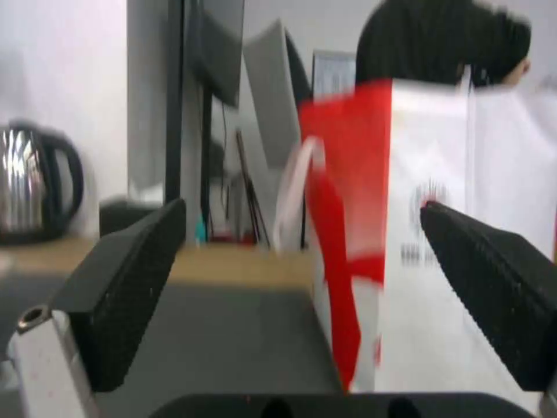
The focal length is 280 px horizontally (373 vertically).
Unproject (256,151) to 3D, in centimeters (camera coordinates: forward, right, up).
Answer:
(303.2, -22.2, 44.6)

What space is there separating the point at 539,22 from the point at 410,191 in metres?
3.74

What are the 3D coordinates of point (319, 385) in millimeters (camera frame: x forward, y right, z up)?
(364, 56, -174)

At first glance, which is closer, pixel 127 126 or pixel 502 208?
pixel 502 208

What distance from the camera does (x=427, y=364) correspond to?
0.952 ft

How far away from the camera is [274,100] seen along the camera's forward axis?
6.162 ft

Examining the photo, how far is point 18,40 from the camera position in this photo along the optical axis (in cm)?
78.6

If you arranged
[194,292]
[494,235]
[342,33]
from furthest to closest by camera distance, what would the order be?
[342,33]
[194,292]
[494,235]

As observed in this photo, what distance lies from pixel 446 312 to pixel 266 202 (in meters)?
2.83

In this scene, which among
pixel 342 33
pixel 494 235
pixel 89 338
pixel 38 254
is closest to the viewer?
pixel 89 338

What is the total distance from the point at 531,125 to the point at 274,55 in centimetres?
162.4

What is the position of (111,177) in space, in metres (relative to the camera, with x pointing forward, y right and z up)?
(0.848, -0.499, 0.067)

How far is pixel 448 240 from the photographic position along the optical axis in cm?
10.2

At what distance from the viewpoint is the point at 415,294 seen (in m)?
0.28

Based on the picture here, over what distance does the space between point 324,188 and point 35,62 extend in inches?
35.94

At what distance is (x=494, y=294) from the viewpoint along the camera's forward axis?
0.265ft

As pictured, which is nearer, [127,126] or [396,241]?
[396,241]

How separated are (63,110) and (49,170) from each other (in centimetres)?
15.3

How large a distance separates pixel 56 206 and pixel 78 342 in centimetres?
90.5

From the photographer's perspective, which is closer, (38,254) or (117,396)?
(117,396)

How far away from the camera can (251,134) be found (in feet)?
9.89

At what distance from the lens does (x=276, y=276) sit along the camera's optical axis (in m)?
0.70

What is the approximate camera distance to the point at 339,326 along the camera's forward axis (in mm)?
345
